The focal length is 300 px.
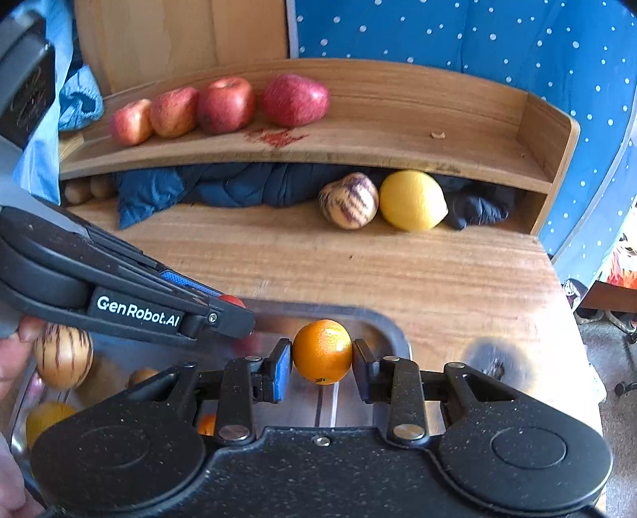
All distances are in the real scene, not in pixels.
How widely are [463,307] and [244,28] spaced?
36.8 centimetres

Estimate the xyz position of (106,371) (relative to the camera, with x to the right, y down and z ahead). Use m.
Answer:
(-0.163, 0.073, 0.173)

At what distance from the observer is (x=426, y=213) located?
236 millimetres

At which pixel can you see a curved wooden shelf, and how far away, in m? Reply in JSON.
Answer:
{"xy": [398, 147], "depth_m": 0.247}

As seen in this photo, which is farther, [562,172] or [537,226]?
[537,226]

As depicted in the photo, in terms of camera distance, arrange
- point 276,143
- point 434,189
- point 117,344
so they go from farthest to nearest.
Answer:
point 276,143, point 434,189, point 117,344

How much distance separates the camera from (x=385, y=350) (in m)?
0.177

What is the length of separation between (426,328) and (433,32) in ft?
0.979

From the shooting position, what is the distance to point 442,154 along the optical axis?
0.239 meters

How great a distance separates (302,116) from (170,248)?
0.180 meters

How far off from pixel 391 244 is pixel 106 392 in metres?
0.262

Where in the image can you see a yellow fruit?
(46, 418)

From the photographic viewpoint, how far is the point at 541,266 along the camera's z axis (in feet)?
0.766

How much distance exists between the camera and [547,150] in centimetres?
21.6

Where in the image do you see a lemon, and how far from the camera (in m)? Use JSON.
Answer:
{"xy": [412, 201], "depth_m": 0.236}

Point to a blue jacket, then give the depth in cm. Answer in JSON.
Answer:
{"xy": [223, 185], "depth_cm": 29.1}

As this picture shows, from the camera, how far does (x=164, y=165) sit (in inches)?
10.81

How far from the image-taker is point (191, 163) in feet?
0.875

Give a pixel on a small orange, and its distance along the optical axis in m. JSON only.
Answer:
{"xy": [323, 351], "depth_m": 0.132}

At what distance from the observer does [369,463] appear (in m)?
0.048

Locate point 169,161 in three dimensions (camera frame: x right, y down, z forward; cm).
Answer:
(-16.1, -11.8, 26.6)

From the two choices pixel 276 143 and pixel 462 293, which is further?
pixel 276 143

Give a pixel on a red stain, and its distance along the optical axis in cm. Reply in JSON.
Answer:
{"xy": [275, 137], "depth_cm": 26.6}
